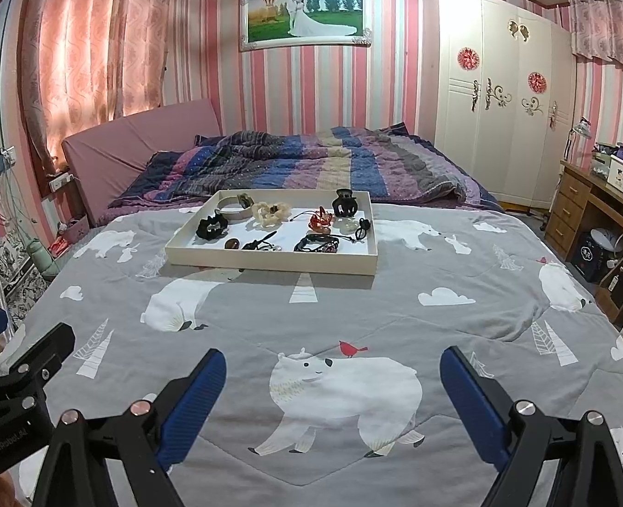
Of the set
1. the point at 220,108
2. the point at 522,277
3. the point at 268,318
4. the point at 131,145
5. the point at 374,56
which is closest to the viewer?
the point at 268,318

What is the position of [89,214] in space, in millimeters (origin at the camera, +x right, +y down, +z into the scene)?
(-1292, -242, 1266)

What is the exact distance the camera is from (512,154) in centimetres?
209.1

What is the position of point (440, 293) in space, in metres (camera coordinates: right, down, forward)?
(0.173, 0.052, 0.352)

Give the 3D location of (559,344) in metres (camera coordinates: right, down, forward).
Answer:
(0.320, 0.114, 0.249)

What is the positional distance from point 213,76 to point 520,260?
324.4 cm

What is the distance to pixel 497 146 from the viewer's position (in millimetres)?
2086

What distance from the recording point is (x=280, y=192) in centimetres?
58.2

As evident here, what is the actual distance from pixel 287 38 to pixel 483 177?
7.810 feet

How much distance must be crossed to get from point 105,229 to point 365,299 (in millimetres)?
622

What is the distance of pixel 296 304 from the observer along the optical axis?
0.345 m

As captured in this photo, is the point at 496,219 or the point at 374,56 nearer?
the point at 496,219

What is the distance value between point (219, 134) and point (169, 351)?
3.061 metres

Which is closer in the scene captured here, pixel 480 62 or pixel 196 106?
pixel 480 62

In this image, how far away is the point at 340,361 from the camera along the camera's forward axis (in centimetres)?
27.2

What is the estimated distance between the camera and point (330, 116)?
272.8cm

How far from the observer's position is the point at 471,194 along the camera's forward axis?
47.05 inches

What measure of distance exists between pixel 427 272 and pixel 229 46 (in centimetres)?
315.5

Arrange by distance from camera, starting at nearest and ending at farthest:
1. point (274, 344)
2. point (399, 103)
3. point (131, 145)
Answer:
point (274, 344), point (131, 145), point (399, 103)

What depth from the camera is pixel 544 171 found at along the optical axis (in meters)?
2.083

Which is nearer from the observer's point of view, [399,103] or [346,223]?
[346,223]

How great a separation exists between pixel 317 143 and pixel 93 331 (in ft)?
6.652

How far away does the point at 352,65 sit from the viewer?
239.6 cm
